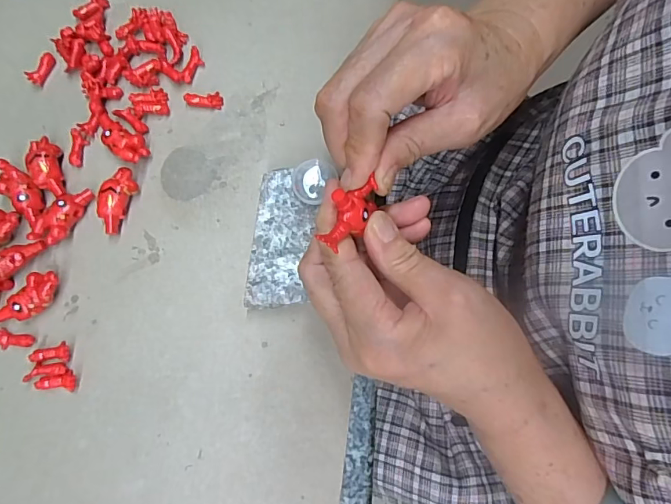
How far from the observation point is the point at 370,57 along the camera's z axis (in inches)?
7.75

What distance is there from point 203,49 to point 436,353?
0.246m

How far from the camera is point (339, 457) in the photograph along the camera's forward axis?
25.5 centimetres

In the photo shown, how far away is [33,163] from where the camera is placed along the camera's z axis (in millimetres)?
273

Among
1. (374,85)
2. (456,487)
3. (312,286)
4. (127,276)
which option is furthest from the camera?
(456,487)

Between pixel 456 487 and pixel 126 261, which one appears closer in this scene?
pixel 126 261

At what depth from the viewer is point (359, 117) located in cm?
19.1

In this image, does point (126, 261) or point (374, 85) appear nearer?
point (374, 85)

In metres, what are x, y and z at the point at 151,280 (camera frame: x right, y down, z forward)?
(-0.111, 0.017, 0.275)

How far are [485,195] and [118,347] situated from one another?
27.9 centimetres

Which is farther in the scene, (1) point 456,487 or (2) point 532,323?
(1) point 456,487

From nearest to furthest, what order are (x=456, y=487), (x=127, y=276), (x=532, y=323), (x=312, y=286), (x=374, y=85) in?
(x=374, y=85)
(x=312, y=286)
(x=532, y=323)
(x=127, y=276)
(x=456, y=487)

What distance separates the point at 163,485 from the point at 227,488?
0.113ft

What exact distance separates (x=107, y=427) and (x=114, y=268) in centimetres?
9.1

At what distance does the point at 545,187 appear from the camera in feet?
0.774

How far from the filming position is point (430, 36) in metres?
0.183

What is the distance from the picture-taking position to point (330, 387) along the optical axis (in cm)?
26.4

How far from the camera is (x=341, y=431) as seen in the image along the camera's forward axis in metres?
0.259

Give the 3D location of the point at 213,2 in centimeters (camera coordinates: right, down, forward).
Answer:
(-8.3, -17.0, 30.9)

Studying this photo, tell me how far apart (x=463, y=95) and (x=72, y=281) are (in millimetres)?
245

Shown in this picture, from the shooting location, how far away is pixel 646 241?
0.195m

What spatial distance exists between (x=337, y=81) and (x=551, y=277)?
0.138 m

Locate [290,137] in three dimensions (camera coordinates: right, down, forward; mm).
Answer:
(-29, -74, 293)
